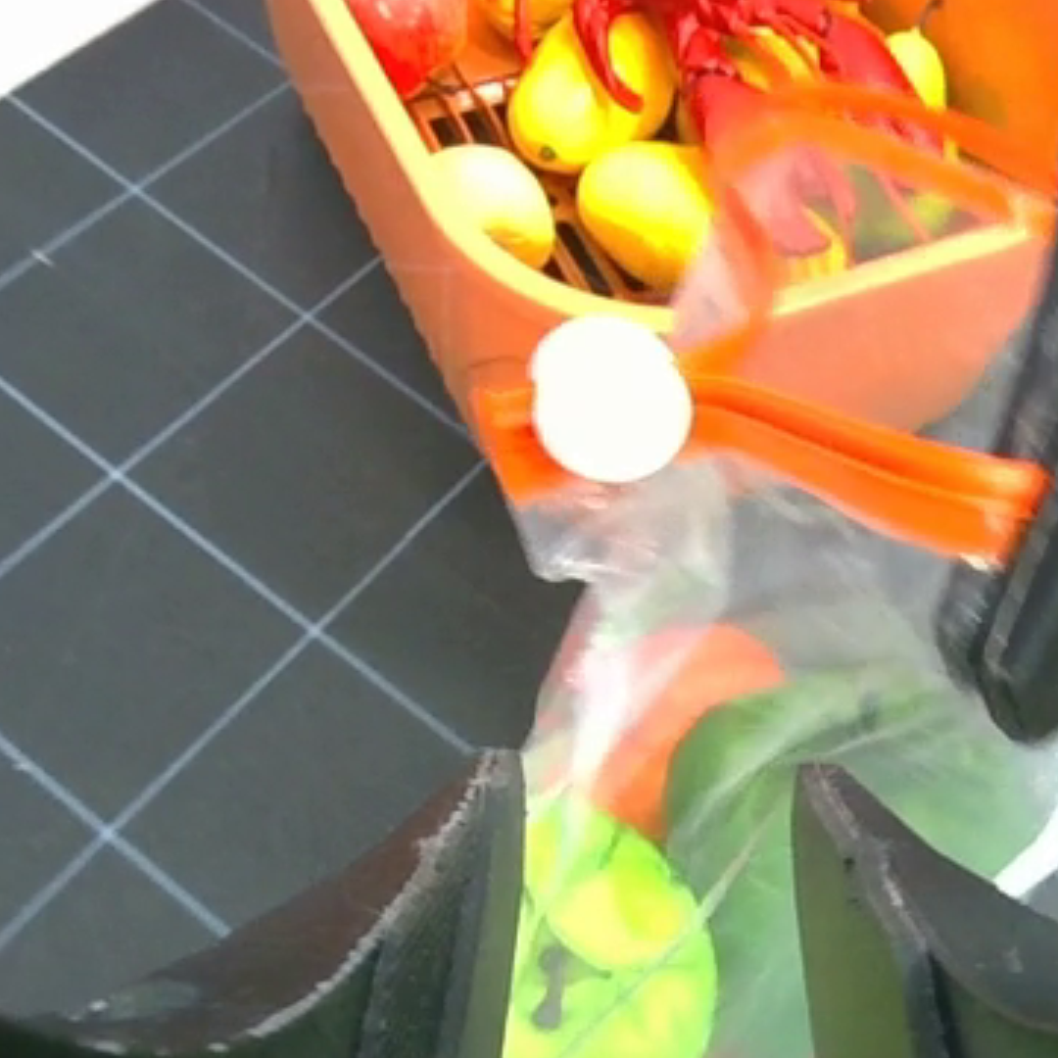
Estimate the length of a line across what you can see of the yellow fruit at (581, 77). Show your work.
Physical size ≈ 5.7 cm
Endpoints: (556, 25), (614, 144)
Apparent size = √((614 − 556)² + (144 − 25)²) = 132 px
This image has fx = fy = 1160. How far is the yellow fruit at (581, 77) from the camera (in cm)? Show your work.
Depth = focal length × physical size / apparent size = 1160 × 5.7 / 132 = 50.1 cm
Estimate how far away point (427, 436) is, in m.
0.50
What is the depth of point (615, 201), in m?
0.48
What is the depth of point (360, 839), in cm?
42.2
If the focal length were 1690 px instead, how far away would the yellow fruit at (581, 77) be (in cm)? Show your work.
Depth = focal length × physical size / apparent size = 1690 × 5.7 / 132 = 73.0 cm
